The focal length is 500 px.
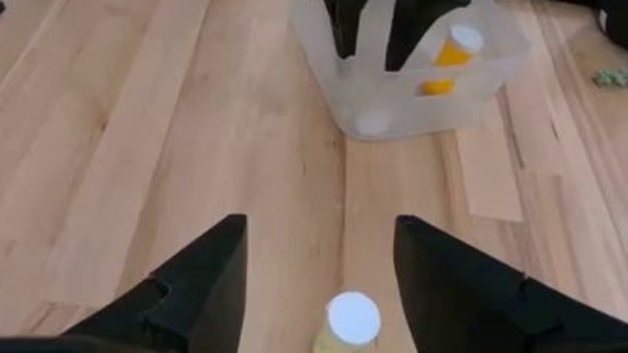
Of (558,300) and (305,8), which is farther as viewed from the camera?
(305,8)

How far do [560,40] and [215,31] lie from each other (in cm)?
35.5

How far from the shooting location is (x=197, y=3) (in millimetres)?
463

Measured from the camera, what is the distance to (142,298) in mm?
66

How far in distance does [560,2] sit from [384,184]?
1.185 ft

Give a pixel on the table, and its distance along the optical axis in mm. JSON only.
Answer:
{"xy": [101, 133], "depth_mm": 358}

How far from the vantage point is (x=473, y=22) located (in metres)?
0.402

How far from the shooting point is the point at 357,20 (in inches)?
13.21

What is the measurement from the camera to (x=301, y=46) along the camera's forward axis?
450 mm

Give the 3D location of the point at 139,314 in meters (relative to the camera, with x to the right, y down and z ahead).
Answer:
(-0.022, 0.017, 0.062)

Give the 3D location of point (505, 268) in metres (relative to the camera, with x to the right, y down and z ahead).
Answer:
(0.030, 0.015, 0.082)

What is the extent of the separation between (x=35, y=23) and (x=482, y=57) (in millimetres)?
380

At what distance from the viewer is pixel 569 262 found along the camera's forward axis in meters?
0.363

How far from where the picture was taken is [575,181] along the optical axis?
0.409 meters

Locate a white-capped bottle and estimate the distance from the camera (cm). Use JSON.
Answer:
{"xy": [349, 329], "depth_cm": 24.4}

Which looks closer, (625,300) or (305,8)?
(625,300)

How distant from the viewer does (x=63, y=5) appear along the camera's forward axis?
1.419 feet

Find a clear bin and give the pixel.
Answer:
(490, 79)

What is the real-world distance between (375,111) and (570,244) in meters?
0.170

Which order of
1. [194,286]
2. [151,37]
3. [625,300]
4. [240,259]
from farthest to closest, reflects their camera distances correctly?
1. [151,37]
2. [625,300]
3. [240,259]
4. [194,286]
